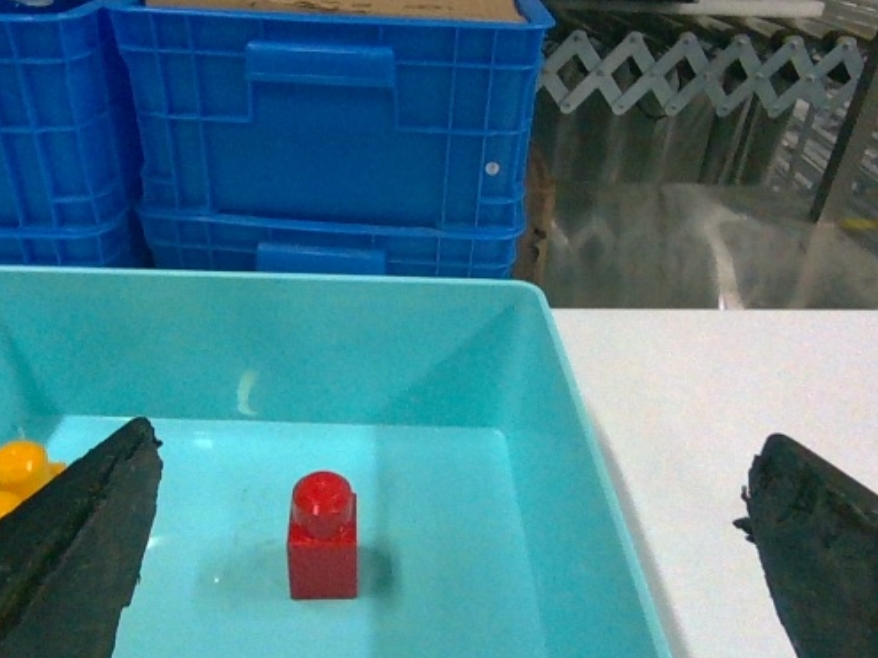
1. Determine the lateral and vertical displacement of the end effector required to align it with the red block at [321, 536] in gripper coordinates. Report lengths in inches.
left: 1.6, down: 7.0
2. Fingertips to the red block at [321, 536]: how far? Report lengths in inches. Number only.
9.0
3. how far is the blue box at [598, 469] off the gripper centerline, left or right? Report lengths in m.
right: 0.067
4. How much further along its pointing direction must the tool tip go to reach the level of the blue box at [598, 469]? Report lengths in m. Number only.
0.118
